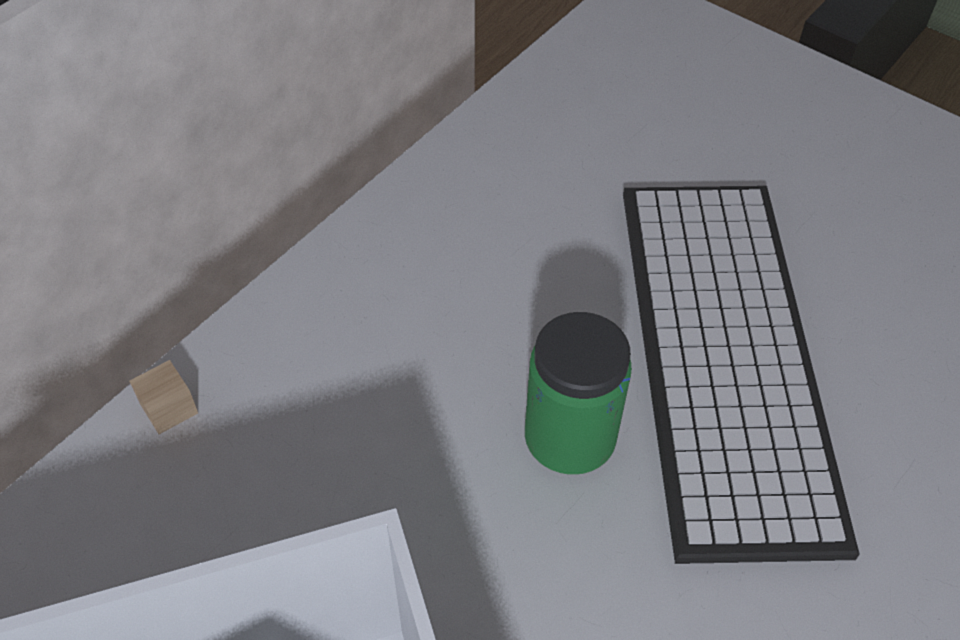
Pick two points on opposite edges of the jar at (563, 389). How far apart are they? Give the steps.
Real size ≈ 6.8 cm
Endpoints: (528, 383), (624, 402)
Size in pixels = sqrt((624 - 528)^2 + (402 - 383)^2) = 98 px
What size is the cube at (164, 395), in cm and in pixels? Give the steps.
Real size ≈ 4.6 cm
Endpoints: (150, 370), (179, 423)
Size in pixels = sqrt((179 - 150)^2 + (423 - 370)^2) = 60 px
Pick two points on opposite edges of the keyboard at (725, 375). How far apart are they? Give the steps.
Real size ≈ 13.1 cm
Endpoints: (650, 386), (811, 363)
Size in pixels = sqrt((811 - 650)^2 + (386 - 363)^2) = 163 px
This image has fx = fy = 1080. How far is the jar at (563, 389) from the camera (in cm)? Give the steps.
Distance from the camera = focal length * real size / size in pixels = 1080 * 6.8 / 98 = 74.9 cm
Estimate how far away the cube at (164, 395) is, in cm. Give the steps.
Distance from the camera = focal length * real size / size in pixels = 1080 * 4.6 / 60 = 82.8 cm
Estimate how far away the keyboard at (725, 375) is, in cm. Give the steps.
Distance from the camera = focal length * real size / size in pixels = 1080 * 13.1 / 163 = 86.8 cm
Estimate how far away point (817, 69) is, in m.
1.090
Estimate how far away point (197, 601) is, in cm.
60.6
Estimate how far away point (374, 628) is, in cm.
71.7
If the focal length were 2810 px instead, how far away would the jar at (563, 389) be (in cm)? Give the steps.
Distance from the camera = focal length * real size / size in pixels = 2810 * 6.8 / 98 = 195.0 cm
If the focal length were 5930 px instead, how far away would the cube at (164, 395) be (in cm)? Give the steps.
Distance from the camera = focal length * real size / size in pixels = 5930 * 4.6 / 60 = 454.6 cm
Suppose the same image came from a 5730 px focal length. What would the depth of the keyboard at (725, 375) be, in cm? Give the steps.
Distance from the camera = focal length * real size / size in pixels = 5730 * 13.1 / 163 = 460.5 cm
